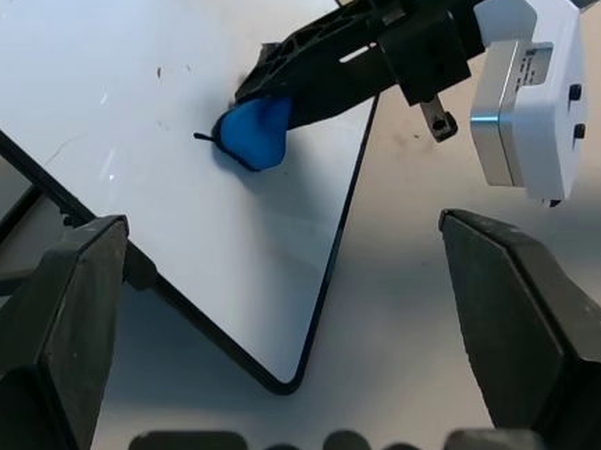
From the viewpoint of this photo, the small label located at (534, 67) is 189 millimetres away.
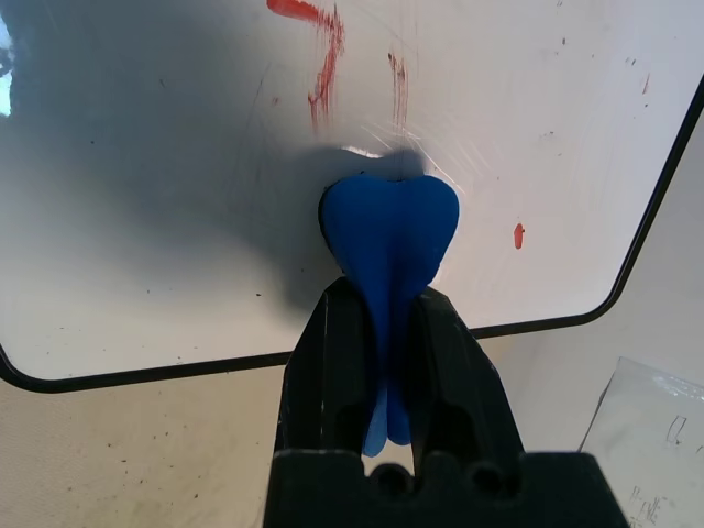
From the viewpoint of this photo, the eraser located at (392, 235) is 109 millimetres away.
